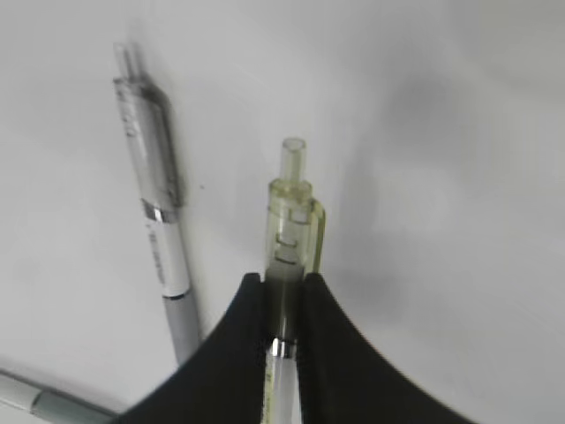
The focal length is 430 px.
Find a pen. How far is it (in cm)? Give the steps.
Location: (142, 103)
Endpoints: (142, 205), (179, 197)
Apparent span = √((179 - 142)² + (205 - 197)²) = 38 px
Real span ≈ 1.4 cm
Depth = focal length × real span / apparent span = 430 × 1.4 / 38 = 15.8 cm
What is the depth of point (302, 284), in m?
0.11
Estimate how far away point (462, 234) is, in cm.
15.7
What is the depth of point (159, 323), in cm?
19.6
